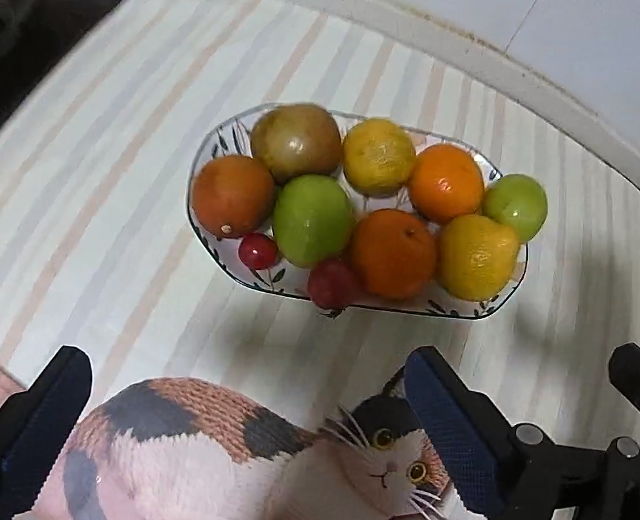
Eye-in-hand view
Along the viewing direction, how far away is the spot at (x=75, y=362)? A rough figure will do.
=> The spot at (x=75, y=362) sits about 9 cm away.
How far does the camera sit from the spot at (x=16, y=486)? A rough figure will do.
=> Depth: 6 cm.
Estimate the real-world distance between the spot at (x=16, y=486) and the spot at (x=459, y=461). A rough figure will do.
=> About 10 cm apart.
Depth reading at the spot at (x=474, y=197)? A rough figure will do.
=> 29 cm.
